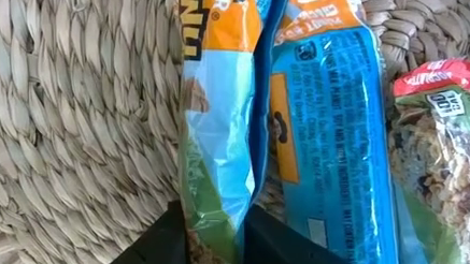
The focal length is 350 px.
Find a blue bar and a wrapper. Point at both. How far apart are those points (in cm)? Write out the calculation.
Blue bar: at (328, 131), depth ≈ 8.8 cm
Wrapper: at (215, 211), depth ≈ 8.3 cm
Offset across the image ≈ 3.5 cm
Depth offset = 8.8 − 8.3 = 0.5 cm
Distance = √(offset across the image² + depth offset²) = √(3.5² + 0.5²) = 3.5 cm
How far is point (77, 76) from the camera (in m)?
0.10
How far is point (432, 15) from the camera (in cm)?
10.6
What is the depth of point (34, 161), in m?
0.10
